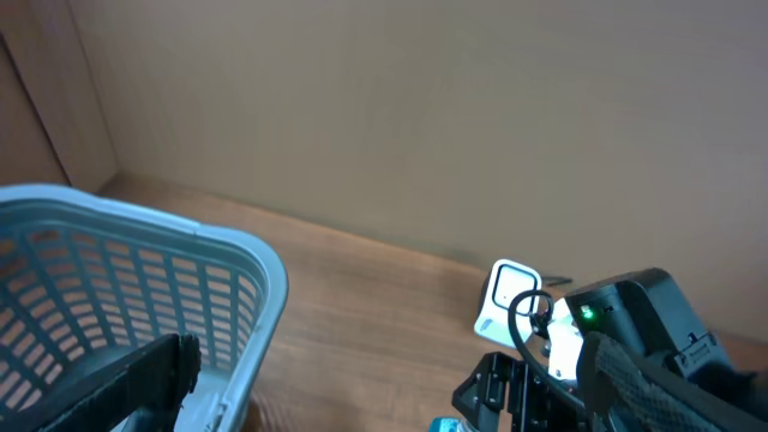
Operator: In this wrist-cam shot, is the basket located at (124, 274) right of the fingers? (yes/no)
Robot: No.
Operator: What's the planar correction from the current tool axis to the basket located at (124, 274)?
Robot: Left by 28.4 cm, down by 16.9 cm.
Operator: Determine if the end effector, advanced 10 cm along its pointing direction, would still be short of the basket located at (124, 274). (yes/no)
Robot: Yes.
